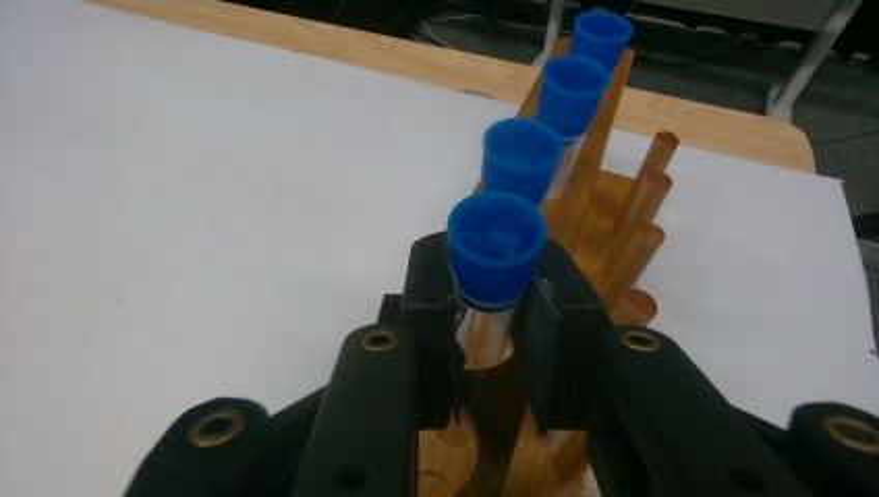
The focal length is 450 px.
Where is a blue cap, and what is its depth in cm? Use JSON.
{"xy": [496, 222], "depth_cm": 8.0}
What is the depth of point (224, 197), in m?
0.264
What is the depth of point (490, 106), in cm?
32.7
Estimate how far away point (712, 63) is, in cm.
163.0
